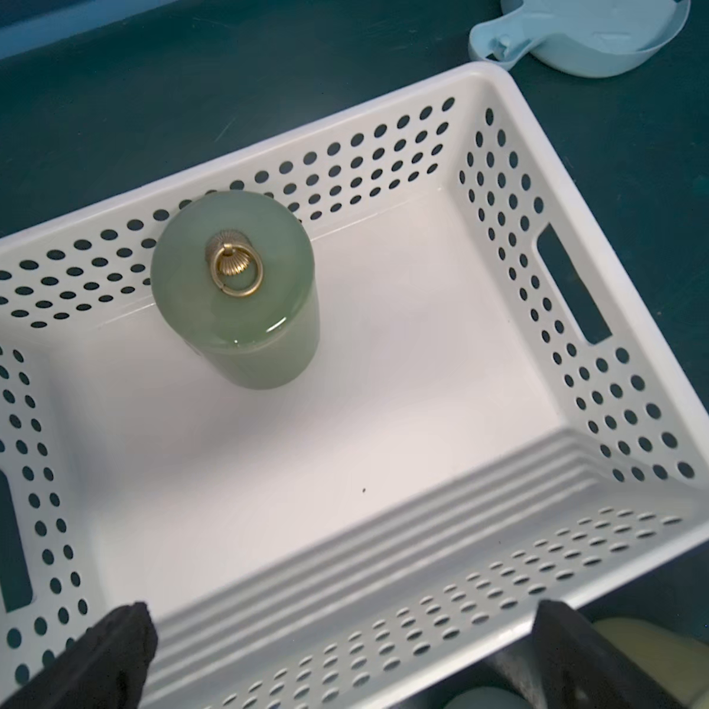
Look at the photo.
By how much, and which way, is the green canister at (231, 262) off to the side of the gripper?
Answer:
Left 5.1 cm.
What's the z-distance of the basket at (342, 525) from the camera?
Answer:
~24.7 cm.
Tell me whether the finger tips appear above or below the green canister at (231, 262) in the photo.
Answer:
Below.
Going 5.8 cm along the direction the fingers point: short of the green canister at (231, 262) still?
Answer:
Yep.
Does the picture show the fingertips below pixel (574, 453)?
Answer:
Yep.
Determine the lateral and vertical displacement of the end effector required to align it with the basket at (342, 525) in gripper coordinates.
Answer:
Left 0.2 cm and down 9.8 cm.
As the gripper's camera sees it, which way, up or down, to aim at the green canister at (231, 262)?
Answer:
Up.
